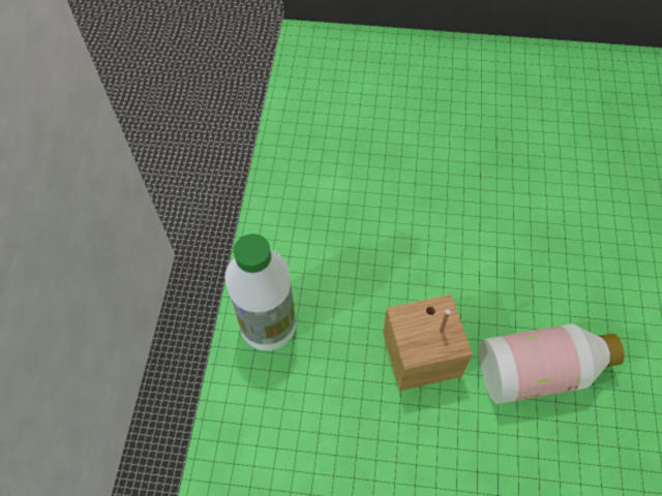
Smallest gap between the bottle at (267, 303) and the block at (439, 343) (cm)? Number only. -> 9
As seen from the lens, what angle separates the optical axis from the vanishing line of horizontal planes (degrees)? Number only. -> 60
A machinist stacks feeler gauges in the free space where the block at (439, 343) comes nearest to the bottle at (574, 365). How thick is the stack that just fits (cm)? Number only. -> 2
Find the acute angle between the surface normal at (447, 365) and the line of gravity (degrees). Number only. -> 89
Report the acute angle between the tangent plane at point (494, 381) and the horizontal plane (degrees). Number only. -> 90
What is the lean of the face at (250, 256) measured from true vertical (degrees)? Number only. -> 90
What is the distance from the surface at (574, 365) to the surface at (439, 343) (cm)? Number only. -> 12
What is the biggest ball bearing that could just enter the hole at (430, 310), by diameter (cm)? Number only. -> 1
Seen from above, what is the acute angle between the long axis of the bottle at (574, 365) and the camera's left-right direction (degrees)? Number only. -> 10
